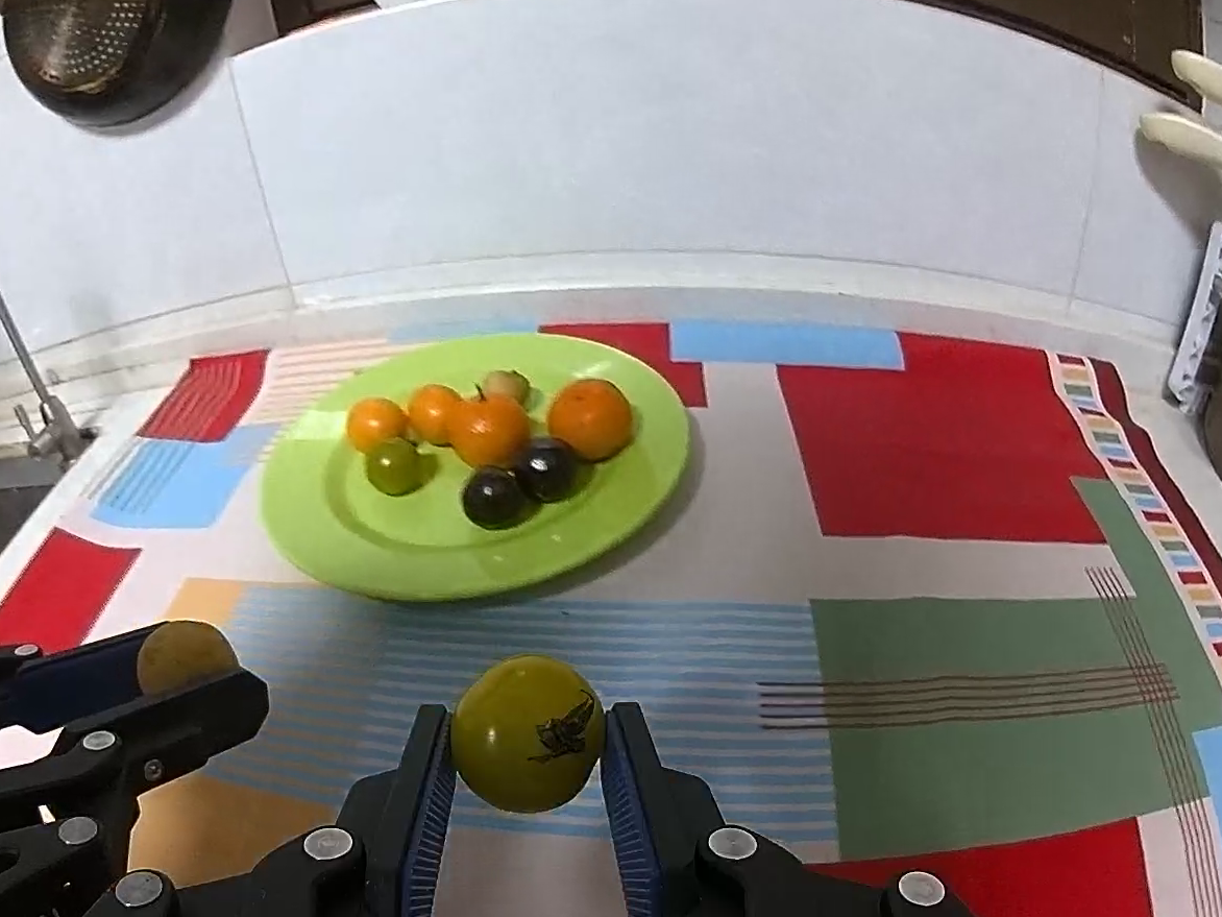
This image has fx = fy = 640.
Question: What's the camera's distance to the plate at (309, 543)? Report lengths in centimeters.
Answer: 28.0 cm

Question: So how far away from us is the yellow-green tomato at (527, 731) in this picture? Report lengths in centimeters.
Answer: 10.6 cm

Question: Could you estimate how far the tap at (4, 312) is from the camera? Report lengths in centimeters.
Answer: 35.7 cm

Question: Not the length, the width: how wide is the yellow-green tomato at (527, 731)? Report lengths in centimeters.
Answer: 2.9 cm

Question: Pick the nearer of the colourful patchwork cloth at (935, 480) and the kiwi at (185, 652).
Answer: the kiwi

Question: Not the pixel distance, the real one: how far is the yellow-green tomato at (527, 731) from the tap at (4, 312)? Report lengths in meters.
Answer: 0.531 m

